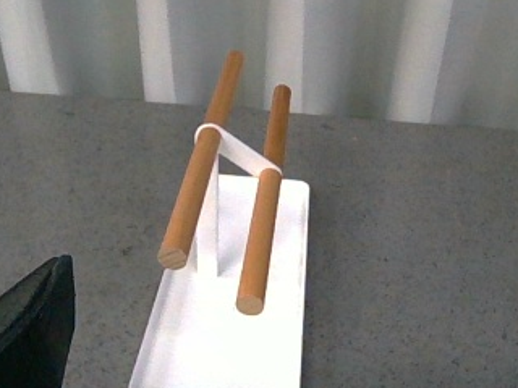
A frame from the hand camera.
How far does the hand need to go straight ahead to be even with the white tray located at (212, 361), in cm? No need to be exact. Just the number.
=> 22
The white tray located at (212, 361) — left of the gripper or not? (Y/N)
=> Y.
